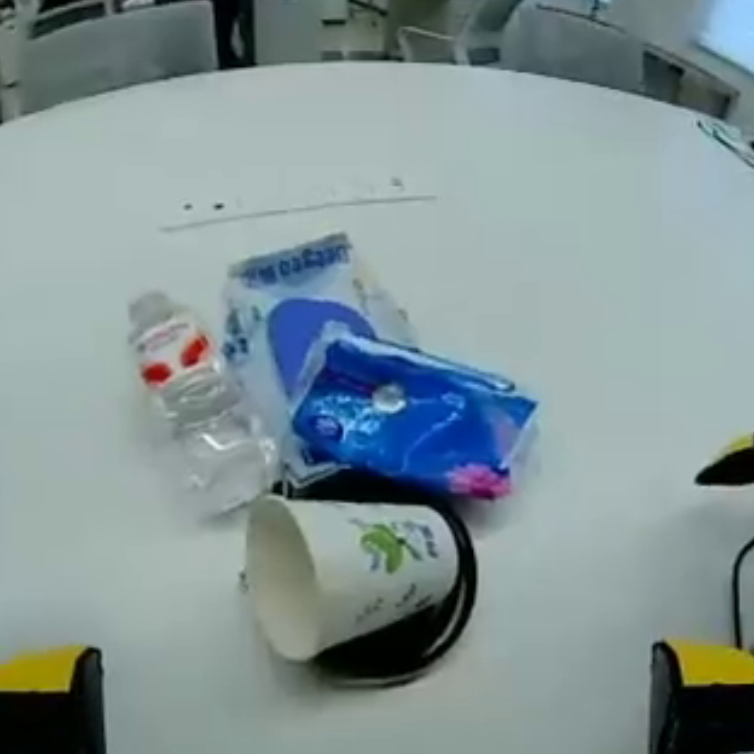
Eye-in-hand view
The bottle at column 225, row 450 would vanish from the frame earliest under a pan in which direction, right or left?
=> Right
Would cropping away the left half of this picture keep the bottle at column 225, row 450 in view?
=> No
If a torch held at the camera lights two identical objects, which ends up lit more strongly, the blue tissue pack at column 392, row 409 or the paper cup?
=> The paper cup
